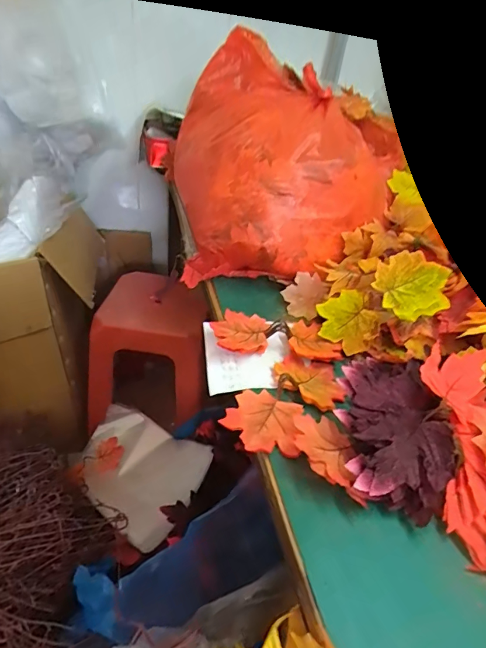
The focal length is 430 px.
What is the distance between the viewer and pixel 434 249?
655 millimetres

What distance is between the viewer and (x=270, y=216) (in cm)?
65.8

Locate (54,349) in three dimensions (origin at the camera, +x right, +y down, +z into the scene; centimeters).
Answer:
(-46.4, 6.2, 105.6)

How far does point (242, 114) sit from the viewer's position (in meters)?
0.715

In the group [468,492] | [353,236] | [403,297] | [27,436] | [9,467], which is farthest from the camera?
[27,436]

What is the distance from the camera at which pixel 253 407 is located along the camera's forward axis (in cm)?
49.0

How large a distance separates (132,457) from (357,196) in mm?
825

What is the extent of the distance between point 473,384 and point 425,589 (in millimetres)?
212

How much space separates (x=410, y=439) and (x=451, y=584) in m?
0.122

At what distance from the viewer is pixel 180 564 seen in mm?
774

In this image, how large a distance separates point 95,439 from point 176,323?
37.8cm

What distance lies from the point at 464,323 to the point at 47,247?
814mm

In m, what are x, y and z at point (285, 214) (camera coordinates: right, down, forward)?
(0.065, -0.168, 0.658)

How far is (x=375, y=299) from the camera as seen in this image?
59.6 cm

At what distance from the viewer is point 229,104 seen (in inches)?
30.43

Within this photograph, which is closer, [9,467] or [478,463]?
[478,463]

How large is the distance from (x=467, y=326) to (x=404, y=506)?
24.9 centimetres

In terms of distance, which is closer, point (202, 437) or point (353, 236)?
point (353, 236)

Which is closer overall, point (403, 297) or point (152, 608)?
point (403, 297)

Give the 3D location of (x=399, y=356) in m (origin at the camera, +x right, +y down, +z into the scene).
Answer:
(0.205, 0.043, 0.566)

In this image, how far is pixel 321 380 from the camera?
21.23 inches

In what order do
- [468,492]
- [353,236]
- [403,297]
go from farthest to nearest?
1. [353,236]
2. [403,297]
3. [468,492]

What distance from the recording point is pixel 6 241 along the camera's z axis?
0.877 m
